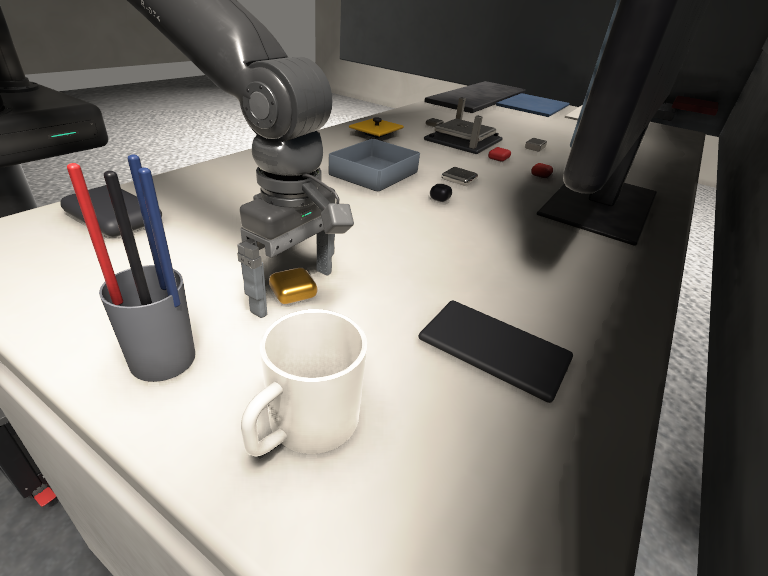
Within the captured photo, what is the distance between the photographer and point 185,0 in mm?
401

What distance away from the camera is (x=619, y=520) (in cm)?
35.4

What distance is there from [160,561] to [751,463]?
571 millimetres

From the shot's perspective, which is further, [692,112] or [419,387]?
[692,112]

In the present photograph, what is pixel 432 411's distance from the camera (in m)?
0.428

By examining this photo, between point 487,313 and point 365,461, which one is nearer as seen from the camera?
point 365,461

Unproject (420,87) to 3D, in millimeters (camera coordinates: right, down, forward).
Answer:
(362, -1986, 4332)

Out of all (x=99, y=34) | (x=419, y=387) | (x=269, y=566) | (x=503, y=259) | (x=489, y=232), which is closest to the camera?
(x=269, y=566)

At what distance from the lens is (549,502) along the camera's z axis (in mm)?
361

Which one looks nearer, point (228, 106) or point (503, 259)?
point (503, 259)

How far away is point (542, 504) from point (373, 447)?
5.80 inches

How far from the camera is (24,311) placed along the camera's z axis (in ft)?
1.620

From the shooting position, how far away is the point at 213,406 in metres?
0.410

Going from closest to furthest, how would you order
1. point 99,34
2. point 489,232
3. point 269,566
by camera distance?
point 269,566, point 489,232, point 99,34

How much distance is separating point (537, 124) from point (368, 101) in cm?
367.4

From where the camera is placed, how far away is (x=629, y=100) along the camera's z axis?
0.453 m

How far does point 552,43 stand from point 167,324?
79.21 inches

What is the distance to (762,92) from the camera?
3.669ft

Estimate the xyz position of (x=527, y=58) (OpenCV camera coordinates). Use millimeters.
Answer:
(630, -1008, 1920)

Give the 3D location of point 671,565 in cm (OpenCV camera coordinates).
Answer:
(68.7, 66.3, 104.5)

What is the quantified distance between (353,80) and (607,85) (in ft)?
15.588

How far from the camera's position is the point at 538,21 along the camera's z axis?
1.837 meters

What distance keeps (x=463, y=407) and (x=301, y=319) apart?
0.184m
